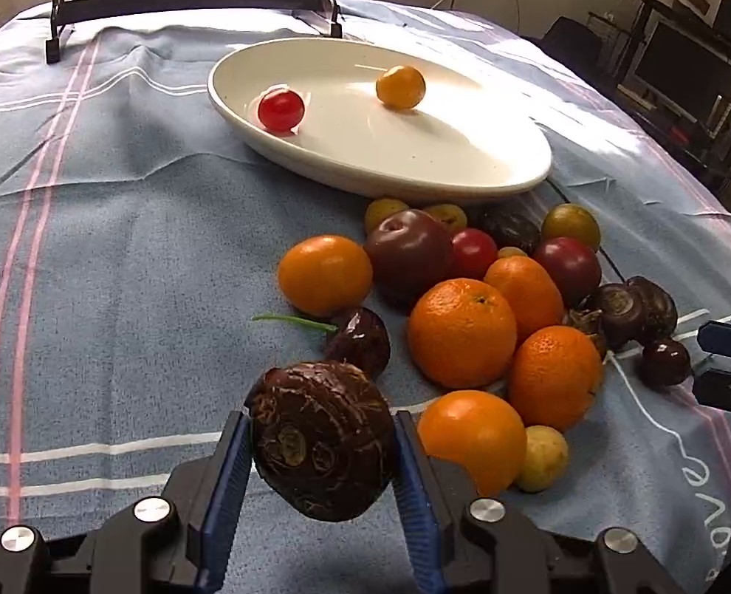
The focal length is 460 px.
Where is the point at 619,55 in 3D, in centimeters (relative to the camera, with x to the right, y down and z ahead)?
(102.0, -94.3, 140.0)

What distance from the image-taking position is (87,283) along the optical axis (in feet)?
0.587

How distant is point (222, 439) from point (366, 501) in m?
0.038

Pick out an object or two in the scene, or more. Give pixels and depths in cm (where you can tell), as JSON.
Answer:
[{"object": "dark brown ridged water chestnut", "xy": [323, 440]}, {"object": "white plate", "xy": [478, 165], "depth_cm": 32.5}]

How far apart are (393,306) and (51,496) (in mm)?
163

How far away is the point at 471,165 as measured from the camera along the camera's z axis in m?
0.320

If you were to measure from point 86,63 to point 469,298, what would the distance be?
0.425 metres

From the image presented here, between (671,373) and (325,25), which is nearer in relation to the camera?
(671,373)

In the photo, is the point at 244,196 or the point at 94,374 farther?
the point at 244,196

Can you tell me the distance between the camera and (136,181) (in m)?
0.235

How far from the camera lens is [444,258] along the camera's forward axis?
0.659ft

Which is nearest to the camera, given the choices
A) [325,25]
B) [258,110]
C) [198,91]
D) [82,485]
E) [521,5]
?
[82,485]

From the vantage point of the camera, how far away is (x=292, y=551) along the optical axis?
0.123 m

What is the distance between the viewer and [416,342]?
178 millimetres

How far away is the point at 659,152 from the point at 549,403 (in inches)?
20.94

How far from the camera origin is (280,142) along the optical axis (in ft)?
0.746

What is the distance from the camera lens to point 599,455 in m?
0.164

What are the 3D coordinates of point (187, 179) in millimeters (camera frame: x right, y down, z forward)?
(-98, -66, 234)
